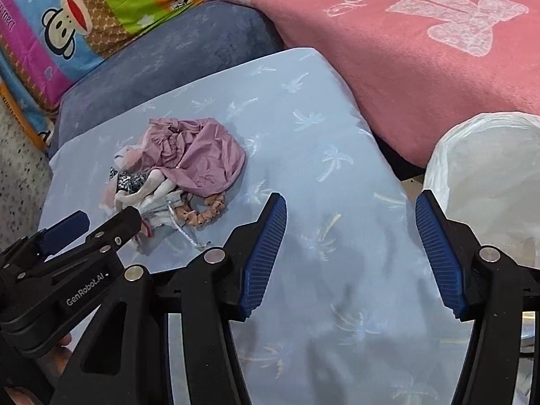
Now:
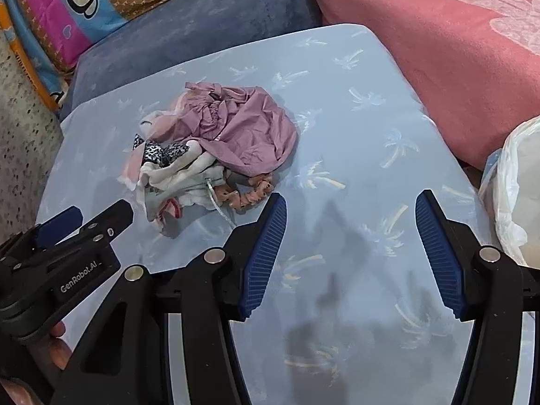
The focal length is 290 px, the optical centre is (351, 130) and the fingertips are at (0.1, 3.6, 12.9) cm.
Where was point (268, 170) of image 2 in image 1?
[219, 191]
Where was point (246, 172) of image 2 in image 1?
[200, 194]
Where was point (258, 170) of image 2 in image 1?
[210, 191]
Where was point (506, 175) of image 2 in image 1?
[435, 178]
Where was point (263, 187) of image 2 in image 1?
[215, 206]
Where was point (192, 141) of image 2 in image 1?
[155, 170]
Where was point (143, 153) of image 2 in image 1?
[117, 183]
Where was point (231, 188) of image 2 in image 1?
[190, 208]
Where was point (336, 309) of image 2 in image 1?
[279, 310]
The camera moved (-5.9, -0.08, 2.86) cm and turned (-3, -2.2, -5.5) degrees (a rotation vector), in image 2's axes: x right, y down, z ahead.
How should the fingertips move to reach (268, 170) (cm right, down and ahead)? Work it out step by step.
In image 1: (219, 191)
Lens distortion: too large to triangulate
Estimated depth ≈ 26.5 cm
Right of the camera ≈ -7.8 cm
Down from the camera ≈ 3.9 cm
From the fingertips = (right, down, depth) − fingertips = (-7.8, 3.9, 26.5) − (0.1, 3.6, 12.9) = (-7.9, 0.3, 13.6) cm
Would closing now pinch that exact spot? no
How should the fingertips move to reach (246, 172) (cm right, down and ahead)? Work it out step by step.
In image 1: (200, 194)
Lens distortion: too large to triangulate
Estimated depth ≈ 25.7 cm
Right of the camera ≈ -9.8 cm
Down from the camera ≈ 4.0 cm
From the fingertips = (right, down, depth) − fingertips = (-9.8, 4.0, 25.7) − (0.1, 3.6, 12.9) = (-9.9, 0.4, 12.8) cm
Would closing now pinch that exact spot? no
